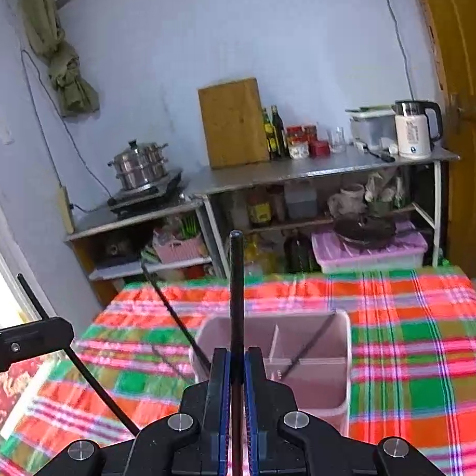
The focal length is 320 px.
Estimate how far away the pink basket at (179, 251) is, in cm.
149.6
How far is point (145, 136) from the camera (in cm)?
161.7
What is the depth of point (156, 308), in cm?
65.0
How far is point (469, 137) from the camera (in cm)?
104.3
